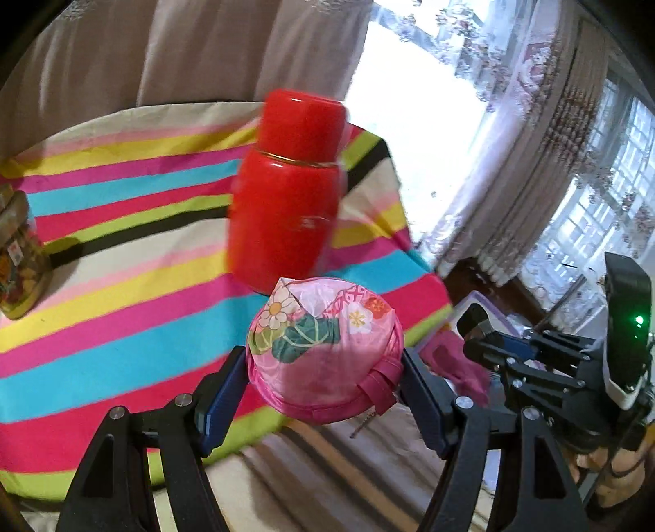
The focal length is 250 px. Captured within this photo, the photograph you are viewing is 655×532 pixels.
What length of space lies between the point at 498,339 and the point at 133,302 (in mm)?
390

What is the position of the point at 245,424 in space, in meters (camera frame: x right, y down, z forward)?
(-0.076, 0.135, 0.203)

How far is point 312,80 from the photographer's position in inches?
19.11

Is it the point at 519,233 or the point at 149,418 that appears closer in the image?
the point at 149,418

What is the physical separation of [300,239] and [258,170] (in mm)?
80

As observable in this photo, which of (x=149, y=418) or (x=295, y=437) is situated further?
(x=295, y=437)

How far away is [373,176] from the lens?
451 mm

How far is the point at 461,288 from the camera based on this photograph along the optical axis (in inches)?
60.99

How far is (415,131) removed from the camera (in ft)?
2.727

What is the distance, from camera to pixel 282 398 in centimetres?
9.4

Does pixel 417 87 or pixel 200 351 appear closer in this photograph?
pixel 200 351

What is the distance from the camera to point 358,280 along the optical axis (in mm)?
374

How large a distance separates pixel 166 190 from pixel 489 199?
127.6 cm

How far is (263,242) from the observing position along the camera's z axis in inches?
9.70

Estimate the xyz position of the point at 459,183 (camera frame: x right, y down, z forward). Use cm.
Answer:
(68.4, -50.1, 108.4)

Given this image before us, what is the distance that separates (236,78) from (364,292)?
0.623m

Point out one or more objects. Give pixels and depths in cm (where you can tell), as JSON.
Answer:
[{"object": "flask", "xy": [287, 192], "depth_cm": 21.7}, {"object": "striped tabletop", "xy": [123, 327], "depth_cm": 22.0}, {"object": "pink floral pouch", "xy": [326, 348], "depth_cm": 10.2}, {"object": "jar", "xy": [19, 254]}, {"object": "striped cloth", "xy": [123, 262], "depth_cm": 27.8}]

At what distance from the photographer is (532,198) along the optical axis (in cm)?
115.0
